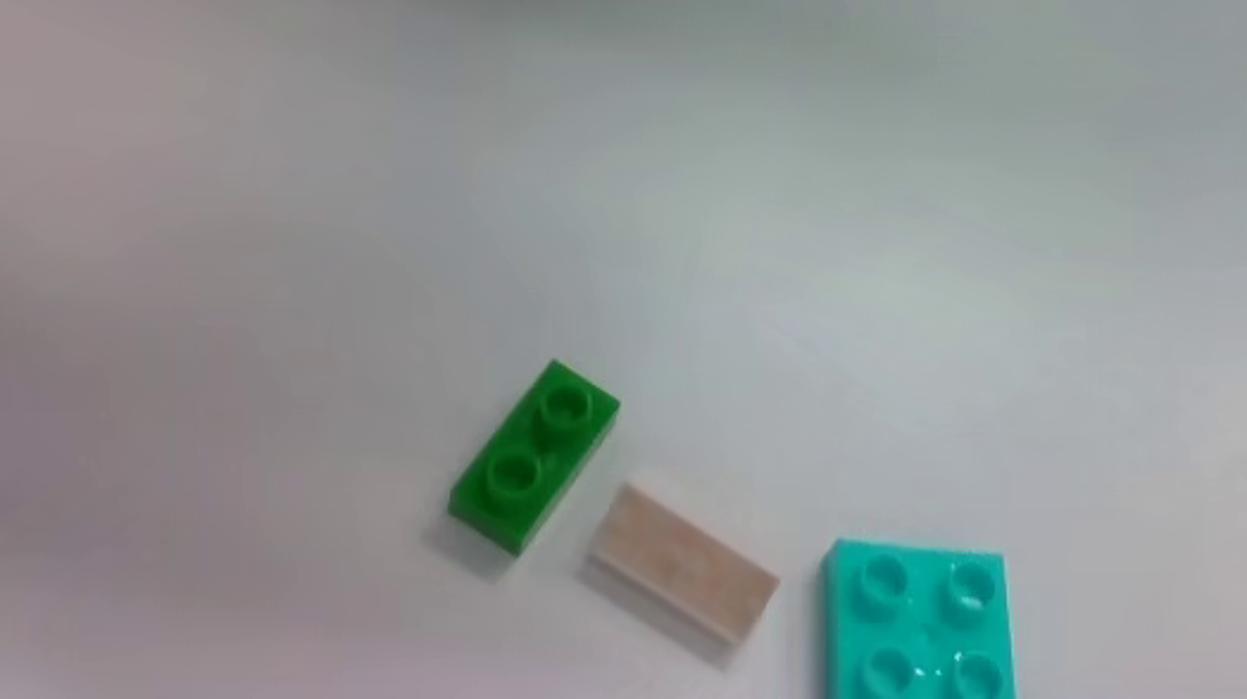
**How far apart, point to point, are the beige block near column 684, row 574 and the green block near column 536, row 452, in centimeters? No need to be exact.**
The 3D distance between the beige block near column 684, row 574 and the green block near column 536, row 452 comes to 3 centimeters.

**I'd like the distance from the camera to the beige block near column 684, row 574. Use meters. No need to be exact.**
The beige block near column 684, row 574 has a depth from the camera of 0.25 meters.

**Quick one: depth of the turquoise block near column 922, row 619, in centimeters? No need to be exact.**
Seen from the camera, the turquoise block near column 922, row 619 lies at a depth of 25 centimeters.

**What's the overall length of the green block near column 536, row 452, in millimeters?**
Measured end to end, the green block near column 536, row 452 is approximately 31 millimeters.

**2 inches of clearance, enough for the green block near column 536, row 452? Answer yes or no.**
yes

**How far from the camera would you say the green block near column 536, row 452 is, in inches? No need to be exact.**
In camera coordinates, the green block near column 536, row 452 has a depth of 10 inches.

